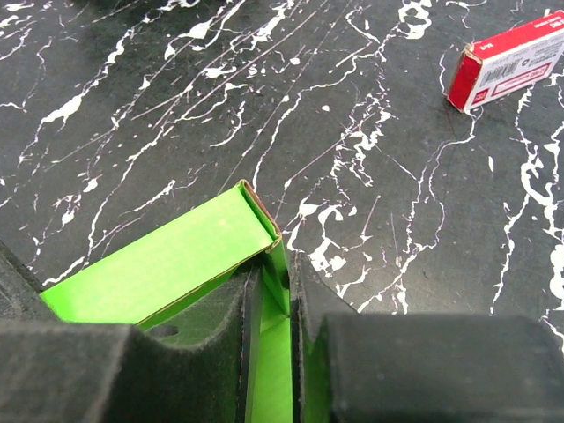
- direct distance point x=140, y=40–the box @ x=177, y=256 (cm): 23
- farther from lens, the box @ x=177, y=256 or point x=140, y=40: point x=140, y=40
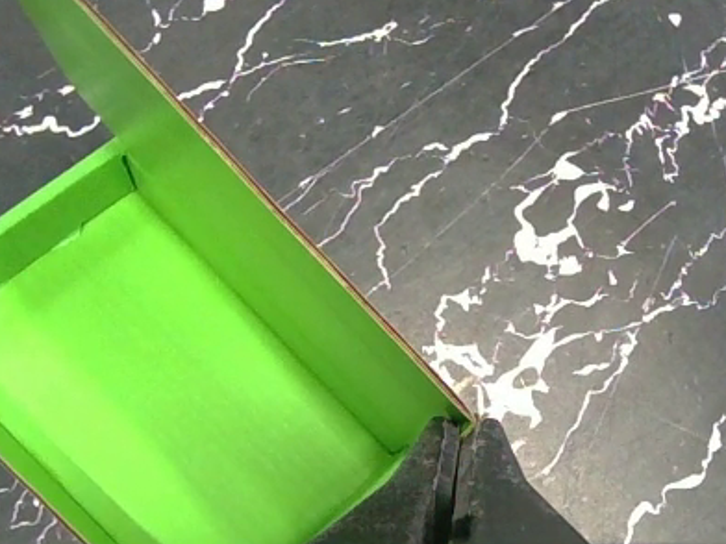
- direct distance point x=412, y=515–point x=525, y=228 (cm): 19
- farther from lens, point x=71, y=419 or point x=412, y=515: point x=71, y=419
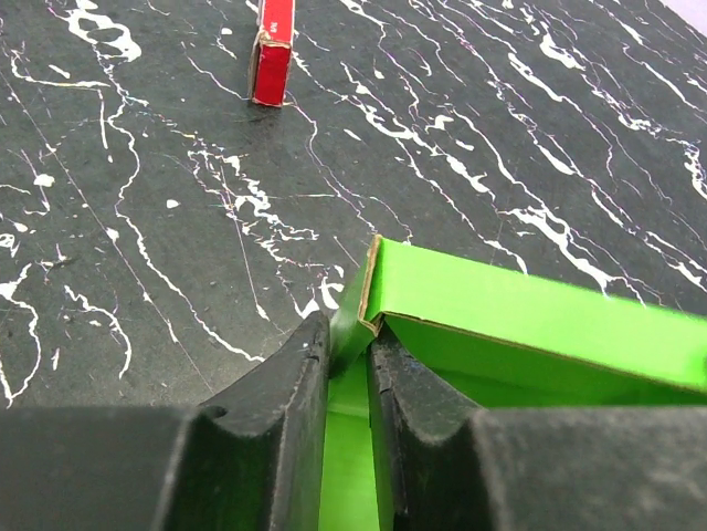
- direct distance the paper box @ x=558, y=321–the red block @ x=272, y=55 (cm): 18
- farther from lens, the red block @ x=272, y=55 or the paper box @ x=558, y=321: red block
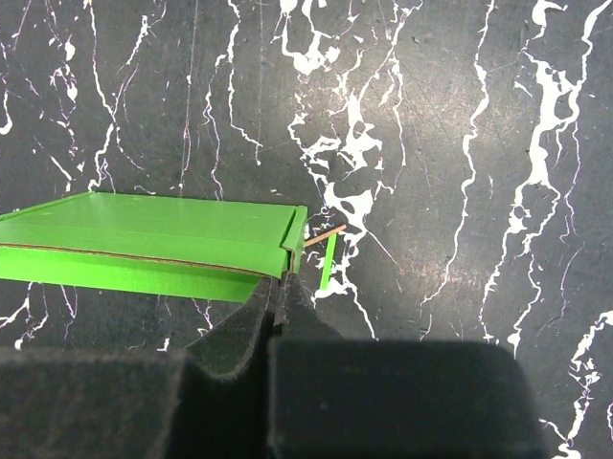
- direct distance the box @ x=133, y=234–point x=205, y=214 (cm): 4
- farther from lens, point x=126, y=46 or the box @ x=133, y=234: point x=126, y=46
